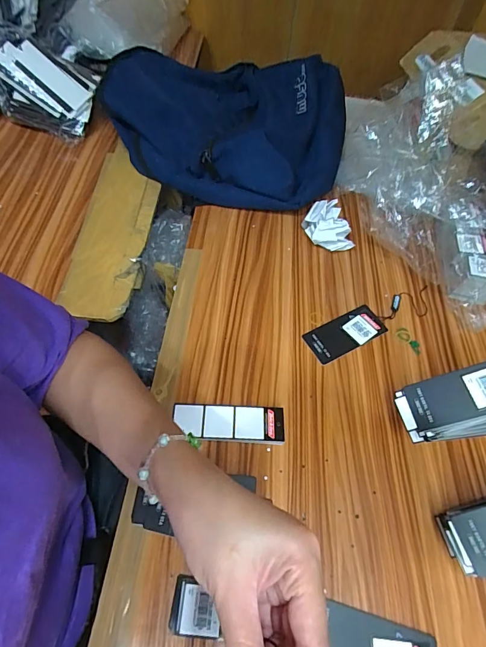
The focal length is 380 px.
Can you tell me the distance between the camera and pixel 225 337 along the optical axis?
48.6 cm

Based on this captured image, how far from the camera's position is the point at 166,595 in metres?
0.331

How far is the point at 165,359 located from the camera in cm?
45.6

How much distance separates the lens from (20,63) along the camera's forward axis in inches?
24.54

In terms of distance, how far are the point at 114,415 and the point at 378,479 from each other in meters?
0.285

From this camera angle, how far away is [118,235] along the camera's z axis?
56.3cm

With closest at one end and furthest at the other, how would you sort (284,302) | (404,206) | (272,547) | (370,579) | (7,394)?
(272,547)
(7,394)
(370,579)
(284,302)
(404,206)

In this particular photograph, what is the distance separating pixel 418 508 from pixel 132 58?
0.825 m

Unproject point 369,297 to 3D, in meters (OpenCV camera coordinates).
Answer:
(0.180, -0.036, 0.534)

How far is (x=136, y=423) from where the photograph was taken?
0.854ft

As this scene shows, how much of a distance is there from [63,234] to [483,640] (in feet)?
2.213

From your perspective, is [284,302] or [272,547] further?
[284,302]

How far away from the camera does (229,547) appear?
19.2 cm

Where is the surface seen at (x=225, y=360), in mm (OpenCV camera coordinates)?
(-21, 46, 466)

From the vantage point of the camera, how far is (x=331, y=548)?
359 millimetres

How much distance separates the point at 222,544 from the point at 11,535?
0.136 meters

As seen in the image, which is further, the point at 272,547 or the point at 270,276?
the point at 270,276

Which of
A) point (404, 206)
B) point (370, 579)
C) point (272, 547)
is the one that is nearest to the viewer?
point (272, 547)

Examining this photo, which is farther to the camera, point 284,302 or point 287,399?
point 284,302

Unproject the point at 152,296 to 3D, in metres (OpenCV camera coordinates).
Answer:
(-0.156, -0.047, 0.652)

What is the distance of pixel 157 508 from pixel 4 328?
202mm

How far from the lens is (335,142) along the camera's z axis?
691mm

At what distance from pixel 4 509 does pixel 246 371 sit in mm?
280
